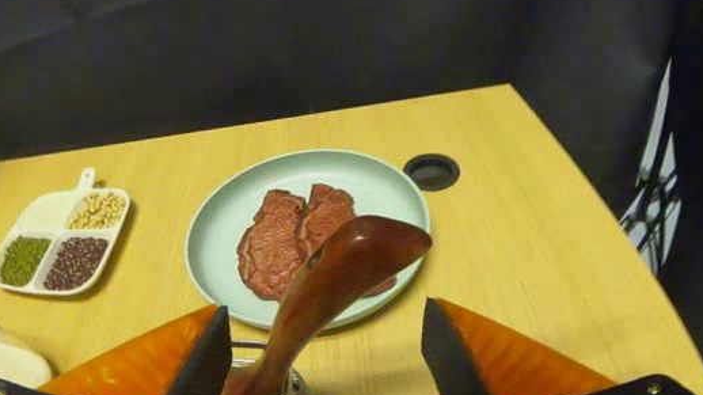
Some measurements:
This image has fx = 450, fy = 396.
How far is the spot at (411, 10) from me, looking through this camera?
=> ~52.8 cm
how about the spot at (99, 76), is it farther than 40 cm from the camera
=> yes
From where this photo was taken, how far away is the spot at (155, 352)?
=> ~11.3 cm
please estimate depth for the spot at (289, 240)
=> ~34.5 cm
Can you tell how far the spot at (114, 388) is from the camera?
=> ~9.1 cm
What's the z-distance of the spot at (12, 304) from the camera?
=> ~32.2 cm
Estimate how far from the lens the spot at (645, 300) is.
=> ~26.3 cm
